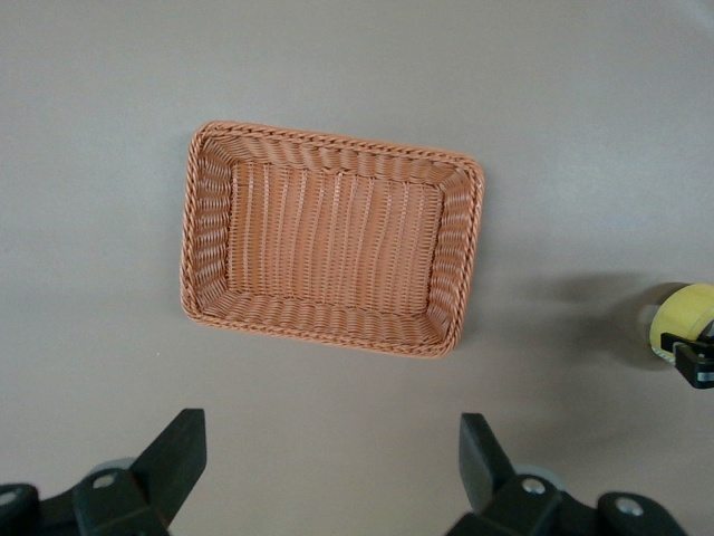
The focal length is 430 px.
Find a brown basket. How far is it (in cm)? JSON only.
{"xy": [330, 239], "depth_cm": 56.7}
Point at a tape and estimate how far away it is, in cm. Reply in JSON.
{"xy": [685, 315], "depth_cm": 50.3}
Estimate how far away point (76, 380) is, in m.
0.613
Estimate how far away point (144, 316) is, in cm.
59.6
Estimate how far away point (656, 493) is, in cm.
60.9
